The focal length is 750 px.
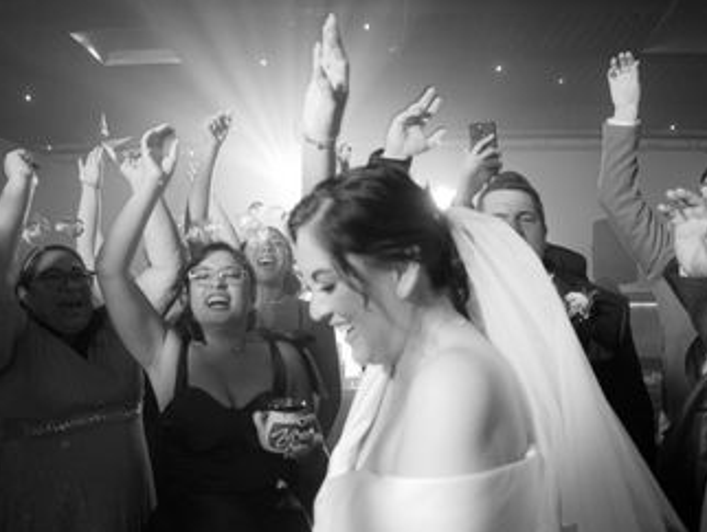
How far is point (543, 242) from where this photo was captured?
133 inches

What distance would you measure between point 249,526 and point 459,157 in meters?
11.8

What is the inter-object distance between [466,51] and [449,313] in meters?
9.24

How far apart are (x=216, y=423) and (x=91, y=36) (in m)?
9.31

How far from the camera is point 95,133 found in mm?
14333

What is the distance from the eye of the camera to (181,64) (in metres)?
11.3

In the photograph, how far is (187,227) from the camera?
4.42m

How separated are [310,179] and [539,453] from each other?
1.43 m

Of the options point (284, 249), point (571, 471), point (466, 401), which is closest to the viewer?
point (466, 401)

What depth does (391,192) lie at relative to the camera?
1772mm

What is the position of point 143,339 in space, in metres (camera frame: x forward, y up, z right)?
(2.76, -0.27, -0.76)

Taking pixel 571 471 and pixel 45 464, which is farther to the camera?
pixel 45 464

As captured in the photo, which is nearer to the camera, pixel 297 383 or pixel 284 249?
pixel 297 383

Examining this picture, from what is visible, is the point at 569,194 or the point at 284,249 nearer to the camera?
the point at 284,249

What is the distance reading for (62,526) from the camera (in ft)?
8.59

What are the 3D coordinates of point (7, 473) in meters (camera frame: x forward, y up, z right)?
(2.66, -0.74, -1.22)

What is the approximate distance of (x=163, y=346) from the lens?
280cm

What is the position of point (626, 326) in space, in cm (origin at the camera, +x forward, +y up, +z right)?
(320, -26, 117)

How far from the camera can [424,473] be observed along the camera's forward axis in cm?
135

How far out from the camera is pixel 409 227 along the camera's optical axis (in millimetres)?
1735

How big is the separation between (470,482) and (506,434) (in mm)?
156

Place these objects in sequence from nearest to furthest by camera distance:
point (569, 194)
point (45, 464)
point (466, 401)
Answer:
point (466, 401) → point (45, 464) → point (569, 194)

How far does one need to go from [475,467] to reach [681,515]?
1002 millimetres
